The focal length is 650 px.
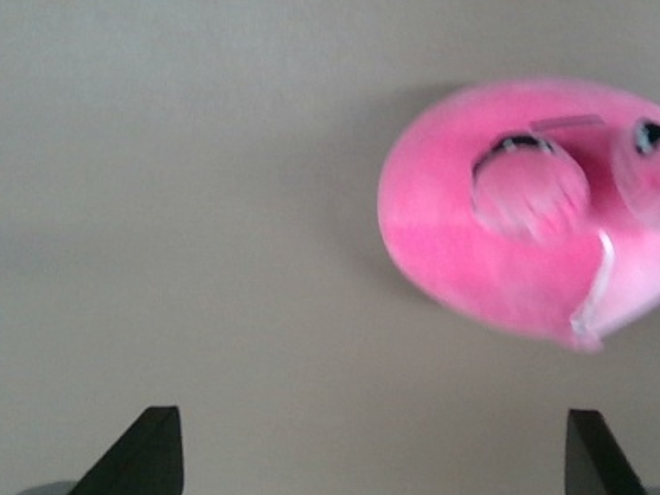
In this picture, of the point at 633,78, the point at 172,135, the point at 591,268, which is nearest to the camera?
the point at 591,268

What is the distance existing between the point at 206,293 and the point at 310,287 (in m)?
0.075

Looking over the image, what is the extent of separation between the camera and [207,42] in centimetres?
43.8

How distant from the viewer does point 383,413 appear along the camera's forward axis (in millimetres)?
485

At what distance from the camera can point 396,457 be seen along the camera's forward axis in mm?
492

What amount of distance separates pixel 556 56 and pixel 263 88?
196mm

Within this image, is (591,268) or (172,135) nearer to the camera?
(591,268)

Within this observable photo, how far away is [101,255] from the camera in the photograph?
48.4cm

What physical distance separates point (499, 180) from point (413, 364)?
0.235 m

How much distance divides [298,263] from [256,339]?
65 mm

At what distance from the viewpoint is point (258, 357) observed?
19.18 inches

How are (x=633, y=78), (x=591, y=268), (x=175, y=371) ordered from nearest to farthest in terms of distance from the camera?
(x=591, y=268), (x=633, y=78), (x=175, y=371)

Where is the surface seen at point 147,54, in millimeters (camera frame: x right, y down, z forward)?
(-121, -129, 445)

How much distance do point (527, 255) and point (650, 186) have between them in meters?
0.072

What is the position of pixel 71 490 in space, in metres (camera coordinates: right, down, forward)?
(-0.046, 0.044, 0.128)

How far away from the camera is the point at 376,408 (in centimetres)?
48.5

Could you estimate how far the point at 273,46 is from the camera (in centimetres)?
43.2

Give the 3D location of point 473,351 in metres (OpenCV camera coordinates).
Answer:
(0.103, 0.074, 0.464)

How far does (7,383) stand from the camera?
518mm

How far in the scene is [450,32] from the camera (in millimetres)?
414

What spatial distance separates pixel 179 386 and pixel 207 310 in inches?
2.48

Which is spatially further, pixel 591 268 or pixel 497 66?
pixel 497 66

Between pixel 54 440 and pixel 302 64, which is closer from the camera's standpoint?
pixel 302 64
